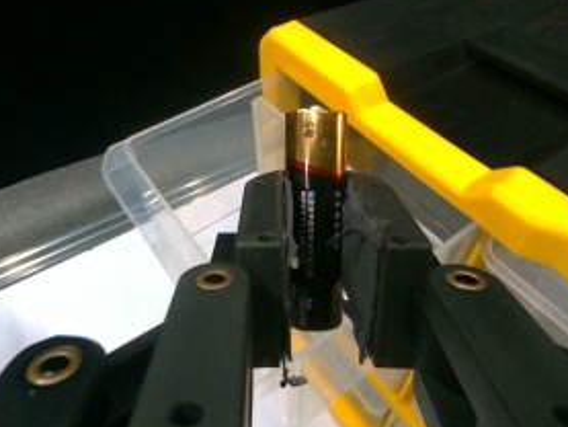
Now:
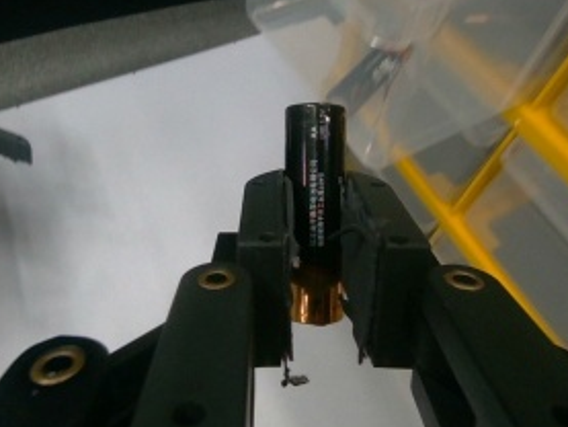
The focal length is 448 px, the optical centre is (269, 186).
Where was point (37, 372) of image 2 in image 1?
on the gripper
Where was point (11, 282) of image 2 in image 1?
out of view
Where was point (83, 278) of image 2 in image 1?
out of view
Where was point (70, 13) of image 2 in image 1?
[40, 161]
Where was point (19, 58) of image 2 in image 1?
out of view
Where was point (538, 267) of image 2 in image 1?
out of view
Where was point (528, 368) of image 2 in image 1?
on the gripper
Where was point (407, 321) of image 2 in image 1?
on the gripper
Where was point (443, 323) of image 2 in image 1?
on the gripper
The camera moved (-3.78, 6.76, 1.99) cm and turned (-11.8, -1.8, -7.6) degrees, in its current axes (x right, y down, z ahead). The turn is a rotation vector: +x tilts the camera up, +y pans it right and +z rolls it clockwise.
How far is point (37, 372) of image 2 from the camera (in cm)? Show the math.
Match in image 1: it moves with the camera, so can't triangulate
Depth ≈ 5.5 cm
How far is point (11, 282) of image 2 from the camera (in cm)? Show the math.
Match in image 1: out of view, so can't triangulate
Depth ≈ 37.1 cm
